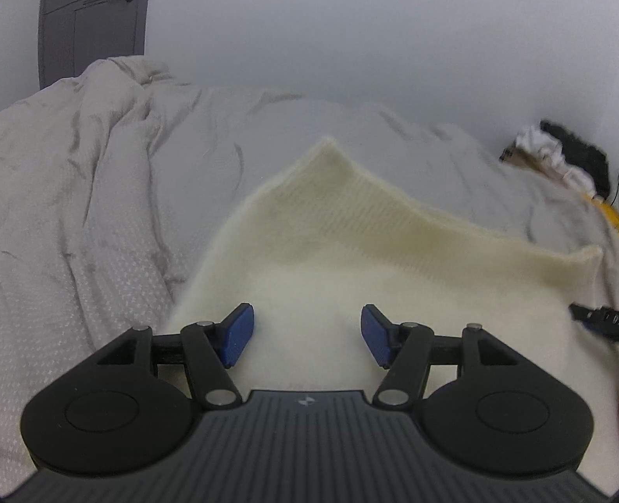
**What's the length of the vector from the grey bed cover at 93,200 to the point at 123,78 in m? Roughly is fine. Reply in plain English.**
Straight-line distance, the grey bed cover at 93,200 to the point at 123,78: 0.37 m.

**What's the length of the vector from the cream sweater at 347,239 to the point at 143,297 in m? Roughly is fine. Reply in plain English.**
Straight-line distance, the cream sweater at 347,239 to the point at 143,297: 0.16 m.

**What's the length of the vector from the point at 396,266 to the point at 69,173 in m? Roughly is fine. Reply in plain English.**
Straight-line distance, the point at 396,266 to the point at 69,173: 0.39 m.

**What's the length of the vector from the point at 347,17 to the point at 317,56 in m? Roughly is fine. Reply in plain English.**
Straight-line distance, the point at 347,17 to the point at 317,56: 0.19 m.

**The cream sweater at 347,239: more than 0.5 m from the lens or not?**
no

**The point at 69,173 is how far from the camera in m? Roughly is fine. Answer in a sentence.**
The point at 69,173 is at a depth of 0.28 m.

**As seen in the photo, which lies farther from the camera: the grey bed cover at 93,200 or the point at 347,17? Answer in a sentence.**
As for the grey bed cover at 93,200 and the point at 347,17, the farther away is the point at 347,17.

**camera to the point at 317,56 distance pls
[m] Roughly is fine. Answer in a sentence.**
The camera is separated from the point at 317,56 by 0.90 m.

